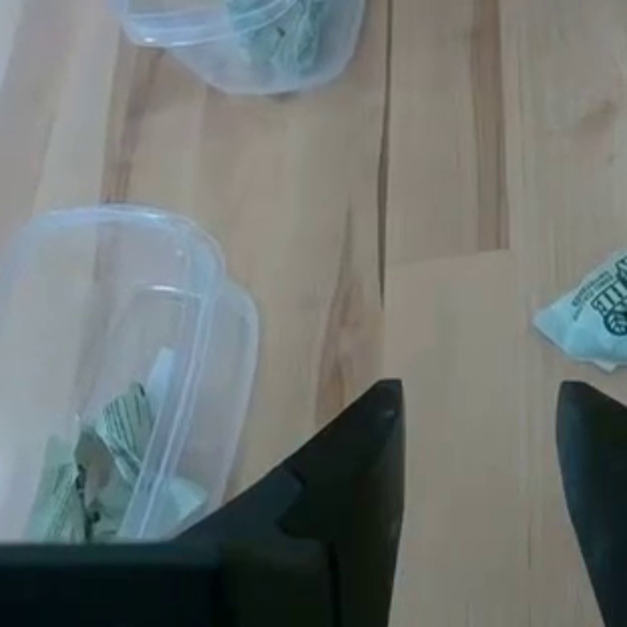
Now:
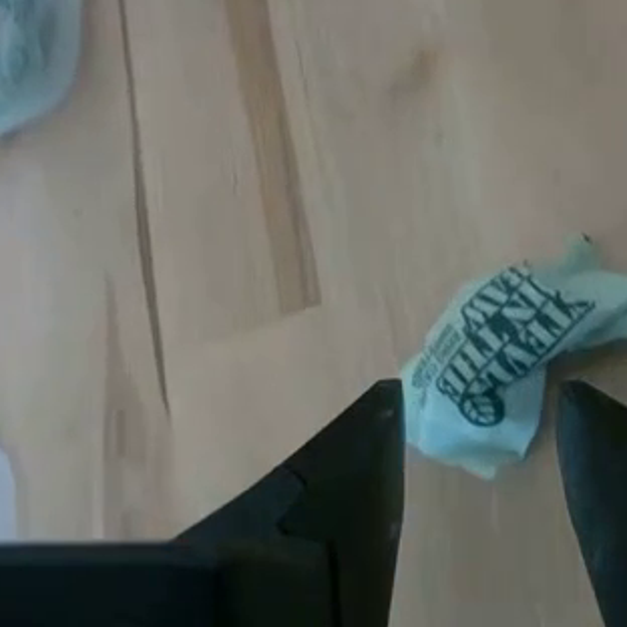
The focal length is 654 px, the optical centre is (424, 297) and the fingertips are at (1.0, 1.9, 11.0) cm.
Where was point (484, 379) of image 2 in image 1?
[626, 303]
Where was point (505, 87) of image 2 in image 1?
out of view
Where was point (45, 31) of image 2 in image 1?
[323, 27]
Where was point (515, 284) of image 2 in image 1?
out of view
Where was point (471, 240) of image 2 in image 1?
[622, 226]
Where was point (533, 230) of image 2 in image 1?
out of view
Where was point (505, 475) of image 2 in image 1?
[619, 372]
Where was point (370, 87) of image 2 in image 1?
[568, 117]
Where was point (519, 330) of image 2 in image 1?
out of view
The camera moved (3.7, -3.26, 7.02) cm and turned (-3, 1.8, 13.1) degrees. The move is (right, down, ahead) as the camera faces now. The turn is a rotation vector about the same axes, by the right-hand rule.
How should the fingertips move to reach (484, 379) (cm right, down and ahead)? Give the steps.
In image 1: (626, 303)
Lens distortion: small
Without the rotation = (626, 303) rotated by (3, -1.8, -13.1) degrees = (597, 226)
Parallax in y = 226 − 379 = -153 px
Pixels from centre = 226 − 297 = -71 px
Depth = (focal length × move down − pixels from centre × move ahead) ÷ parallax = (654 × (-3.26) − (-71) × 7.02) ÷ (-153) = (-2132.04 − (-498.42)) ÷ (-153) = -1633.62 ÷ (-153) = 10.7 cm
Right of the camera = (x − centre x) × depth ÷ focal length = (484 − 424) × 10.7 ÷ 654 = 1.0 cm
Down from the camera = (y − centre y) × depth ÷ focal length = (379 − 297) × 10.7 ÷ 654 = 1.3 cm
Offset = (right, down, depth) − fingertips = (1.0, 1.3, 10.7) − (1.0, 1.9, 11.0) = (0.0, -0.6, -0.3) cm
If I closed now, would that point be between the fingertips? yes
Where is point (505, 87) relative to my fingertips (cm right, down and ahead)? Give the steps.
In image 1: out of view, so can't triangulate
Estimated depth ≈ 13.3 cm
Right of the camera = (x − centre x) × depth ÷ focal length = (505 − 424) × 13.3 ÷ 654 = 1.6 cm
Down from the camera = (y − centre y) × depth ÷ focal length = (87 − 297) × 13.3 ÷ 654 = -4.3 cm
Offset = (right, down, depth) − fingertips = (1.6, -4.3, 13.3) − (1.0, 1.9, 11.0) = (0.6, -6.2, 2.3) cm
If I closed now, would that point be between the fingertips? no
